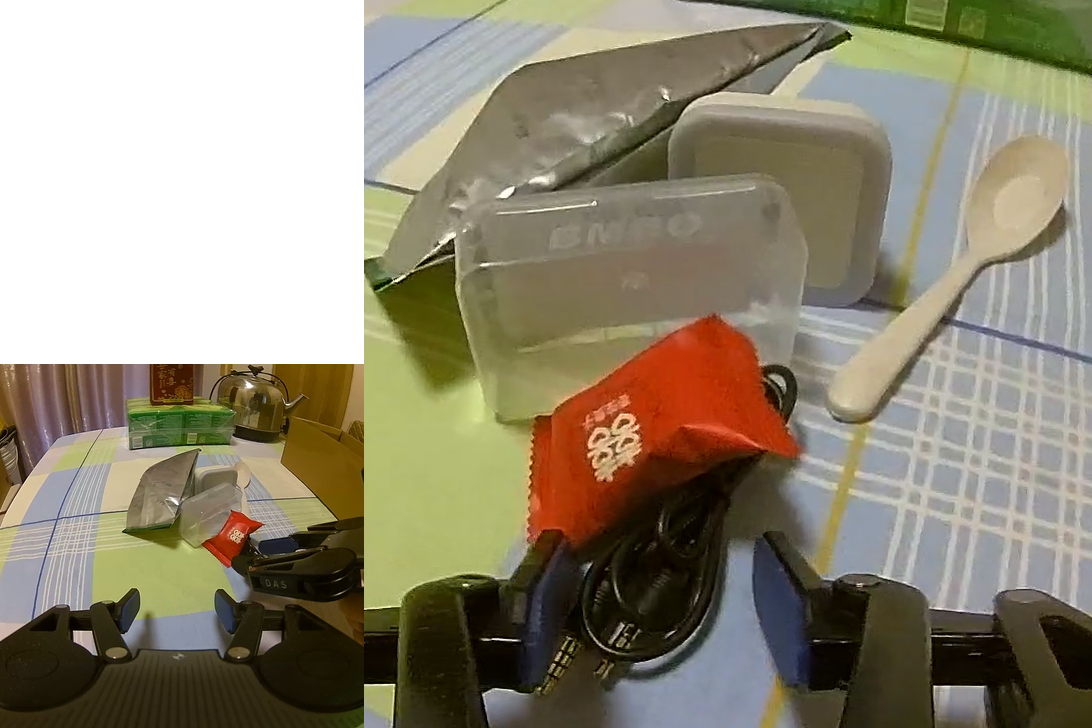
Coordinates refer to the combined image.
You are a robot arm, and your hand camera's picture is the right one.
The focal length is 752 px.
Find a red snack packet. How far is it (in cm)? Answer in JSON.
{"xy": [654, 442], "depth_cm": 15.3}
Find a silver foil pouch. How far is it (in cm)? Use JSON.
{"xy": [583, 116], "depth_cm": 21.3}
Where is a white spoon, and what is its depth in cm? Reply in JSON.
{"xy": [964, 268], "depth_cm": 23.1}
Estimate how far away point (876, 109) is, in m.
0.31
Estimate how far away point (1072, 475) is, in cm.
17.8
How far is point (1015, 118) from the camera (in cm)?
31.1
